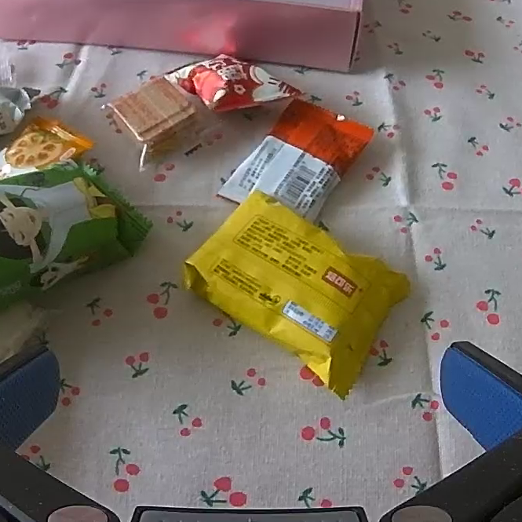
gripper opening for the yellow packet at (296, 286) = 54 mm
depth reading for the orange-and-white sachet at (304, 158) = 296 mm
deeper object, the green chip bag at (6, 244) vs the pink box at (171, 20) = The pink box
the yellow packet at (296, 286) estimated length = 84 mm
